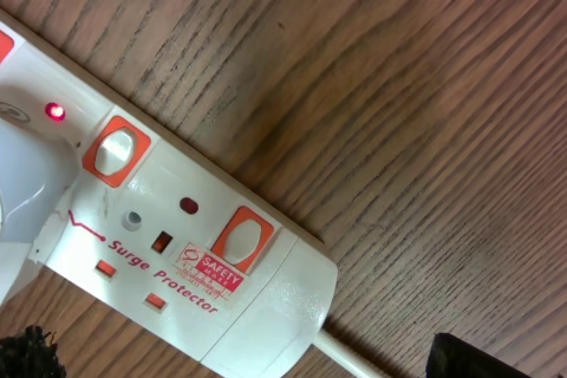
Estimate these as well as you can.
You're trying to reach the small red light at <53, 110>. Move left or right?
left
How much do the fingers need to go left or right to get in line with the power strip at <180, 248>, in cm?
2.3 cm to the left
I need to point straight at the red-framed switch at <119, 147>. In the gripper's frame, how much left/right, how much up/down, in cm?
4.3 cm to the left and 3.6 cm up
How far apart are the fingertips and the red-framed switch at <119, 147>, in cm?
~8.0 cm
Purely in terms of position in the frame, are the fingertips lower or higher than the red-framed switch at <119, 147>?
lower
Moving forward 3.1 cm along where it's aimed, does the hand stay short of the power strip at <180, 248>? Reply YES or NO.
YES
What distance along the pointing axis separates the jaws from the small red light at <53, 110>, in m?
~0.058 m
